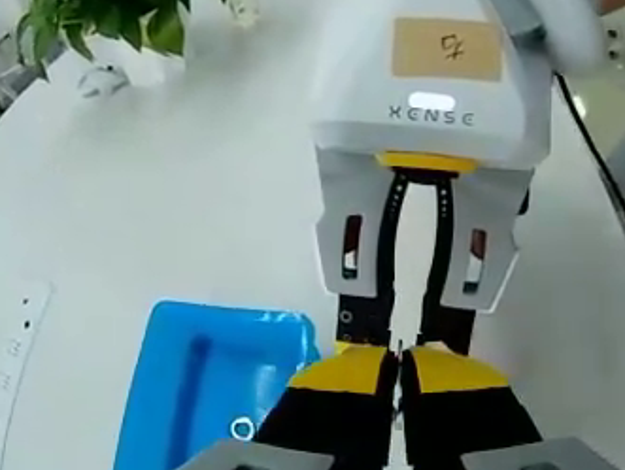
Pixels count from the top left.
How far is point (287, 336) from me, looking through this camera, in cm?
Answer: Around 26.3 centimeters.
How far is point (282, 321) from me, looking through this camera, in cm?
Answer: Around 25.0 centimeters.
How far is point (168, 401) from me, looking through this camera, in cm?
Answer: Around 26.8 centimeters.
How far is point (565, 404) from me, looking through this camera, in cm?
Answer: Around 21.3 centimeters.
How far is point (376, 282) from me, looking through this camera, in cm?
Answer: Around 16.3 centimeters.
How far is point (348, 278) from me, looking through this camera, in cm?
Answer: Around 16.7 centimeters.
